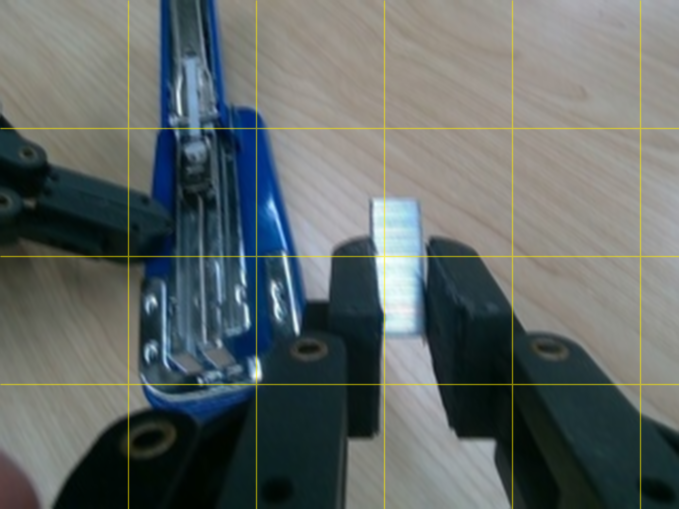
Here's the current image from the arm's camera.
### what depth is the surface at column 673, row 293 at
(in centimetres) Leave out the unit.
16.2

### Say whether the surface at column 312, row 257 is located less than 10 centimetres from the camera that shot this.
no

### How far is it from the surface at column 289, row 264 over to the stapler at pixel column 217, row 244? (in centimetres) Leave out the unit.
2.6

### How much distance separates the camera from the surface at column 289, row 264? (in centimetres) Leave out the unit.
16.8

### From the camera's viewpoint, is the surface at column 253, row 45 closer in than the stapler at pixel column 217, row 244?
no

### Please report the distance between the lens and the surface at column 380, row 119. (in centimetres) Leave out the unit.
21.7

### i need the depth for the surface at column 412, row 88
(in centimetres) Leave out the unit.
22.6

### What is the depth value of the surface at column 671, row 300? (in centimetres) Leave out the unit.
16.1

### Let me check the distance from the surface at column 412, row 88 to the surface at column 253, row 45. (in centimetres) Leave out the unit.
9.3

